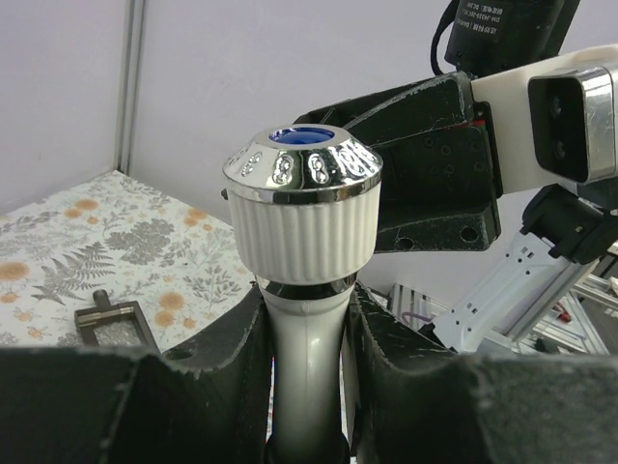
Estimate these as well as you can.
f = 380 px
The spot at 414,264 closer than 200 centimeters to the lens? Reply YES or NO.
YES

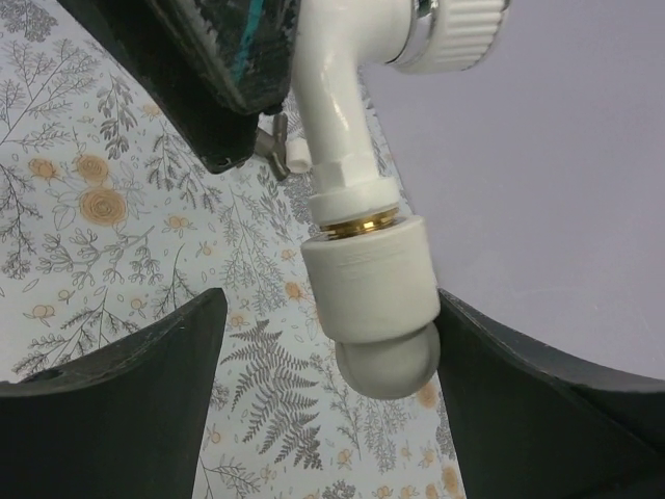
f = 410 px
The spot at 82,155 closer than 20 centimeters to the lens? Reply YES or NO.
NO

